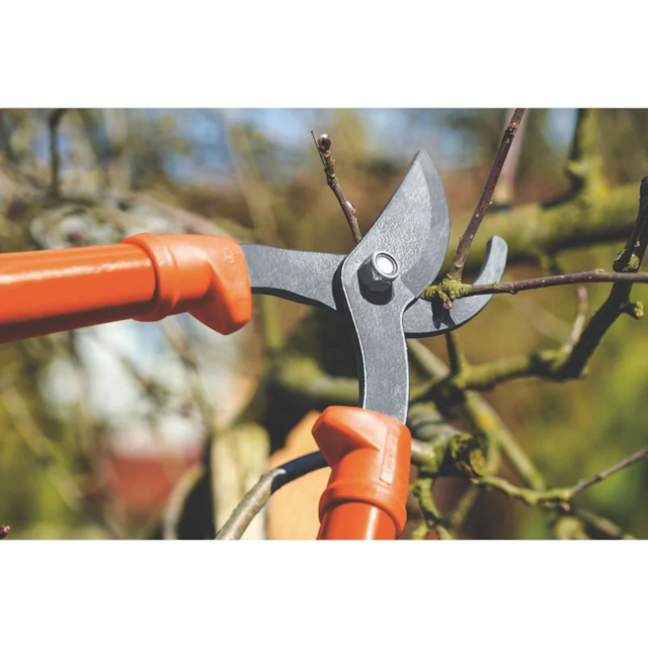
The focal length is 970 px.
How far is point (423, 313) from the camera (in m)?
0.49
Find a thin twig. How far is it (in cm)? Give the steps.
Position in the image: (484, 197)
Endpoints: (452, 278), (520, 108)
Size in pixels = √((520 - 452)² + (278 - 108)²) = 183 px
Real size ≈ 8.5 cm
Depth = focal length · real size / size in pixels = 970 · 8.5 / 183 = 45.1 cm
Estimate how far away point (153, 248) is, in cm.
44.8
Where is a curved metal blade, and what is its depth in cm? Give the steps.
Position in the image: (386, 309)
Endpoints: (368, 408), (422, 151)
Size in pixels = √((422 - 368)² + (408 - 151)²) = 263 px
Real size ≈ 13.2 cm
Depth = focal length · real size / size in pixels = 970 · 13.2 / 263 = 48.7 cm
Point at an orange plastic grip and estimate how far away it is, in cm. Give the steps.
Position in the image: (363, 474)
Endpoints: (358, 408), (367, 539)
Size in pixels = √((367 - 358)² + (539 - 408)²) = 131 px
Real size ≈ 5.8 cm
Depth = focal length · real size / size in pixels = 970 · 5.8 / 131 = 42.9 cm
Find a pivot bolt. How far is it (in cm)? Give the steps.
Position in the image: (379, 271)
Endpoints: (367, 287), (391, 255)
Size in pixels = √((391 - 367)² + (287 - 255)²) = 40 px
Real size ≈ 2.0 cm
Depth = focal length · real size / size in pixels = 970 · 2.0 / 40 = 48.5 cm
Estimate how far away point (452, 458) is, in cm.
53.1
